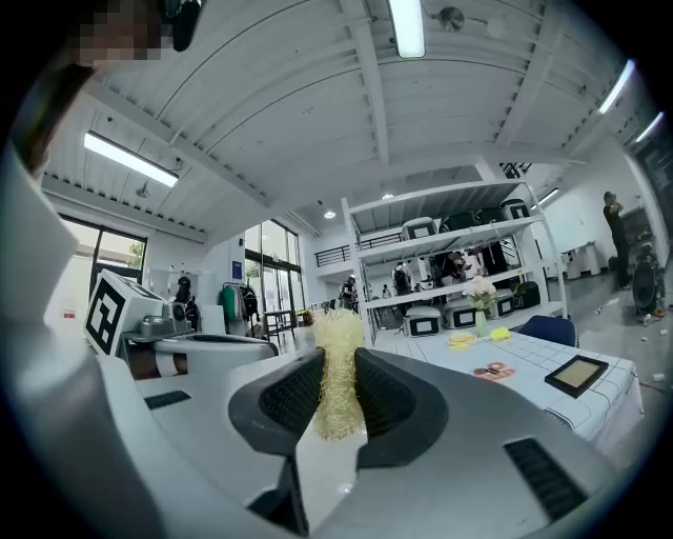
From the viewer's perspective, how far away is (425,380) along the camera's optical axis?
0.186ft

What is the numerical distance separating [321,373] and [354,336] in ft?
0.113

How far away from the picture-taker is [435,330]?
1149 mm

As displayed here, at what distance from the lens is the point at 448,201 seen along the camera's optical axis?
1.370m

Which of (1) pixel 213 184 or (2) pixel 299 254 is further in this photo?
(2) pixel 299 254

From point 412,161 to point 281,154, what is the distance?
68.94 inches

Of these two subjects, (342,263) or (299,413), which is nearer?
(299,413)

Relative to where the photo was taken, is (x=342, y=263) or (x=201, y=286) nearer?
(x=201, y=286)

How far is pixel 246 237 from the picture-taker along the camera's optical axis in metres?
4.275

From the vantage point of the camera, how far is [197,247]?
104.01 inches

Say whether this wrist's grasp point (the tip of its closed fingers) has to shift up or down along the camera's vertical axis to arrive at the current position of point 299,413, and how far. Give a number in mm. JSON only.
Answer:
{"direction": "down", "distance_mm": 28}

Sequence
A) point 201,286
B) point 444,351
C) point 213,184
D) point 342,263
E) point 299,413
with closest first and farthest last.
point 299,413 < point 444,351 < point 213,184 < point 201,286 < point 342,263

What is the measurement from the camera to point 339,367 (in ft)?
0.322

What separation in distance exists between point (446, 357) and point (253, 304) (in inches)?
148.71

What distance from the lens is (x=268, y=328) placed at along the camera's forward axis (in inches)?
150.30

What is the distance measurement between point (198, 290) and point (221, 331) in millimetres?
861

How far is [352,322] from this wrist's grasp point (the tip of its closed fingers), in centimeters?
2.3

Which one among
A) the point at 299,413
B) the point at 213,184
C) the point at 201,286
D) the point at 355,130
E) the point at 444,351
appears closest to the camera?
the point at 299,413

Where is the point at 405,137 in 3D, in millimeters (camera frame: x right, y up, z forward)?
(860, 1746, 1620)

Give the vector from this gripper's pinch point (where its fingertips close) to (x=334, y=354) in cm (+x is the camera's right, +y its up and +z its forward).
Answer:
(0.4, -0.4, -0.6)

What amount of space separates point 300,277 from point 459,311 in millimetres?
5961

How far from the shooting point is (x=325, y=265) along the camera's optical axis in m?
7.007

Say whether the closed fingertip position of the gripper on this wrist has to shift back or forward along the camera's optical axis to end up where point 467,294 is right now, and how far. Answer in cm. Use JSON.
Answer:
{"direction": "forward", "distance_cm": 53.6}

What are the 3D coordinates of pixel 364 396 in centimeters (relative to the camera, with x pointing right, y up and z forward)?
(1.6, -8.3, 8.8)

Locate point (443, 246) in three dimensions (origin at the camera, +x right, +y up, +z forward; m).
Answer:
(1.121, 0.259, 1.525)

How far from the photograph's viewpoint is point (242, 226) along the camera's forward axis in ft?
8.605

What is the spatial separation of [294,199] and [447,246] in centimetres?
218.4
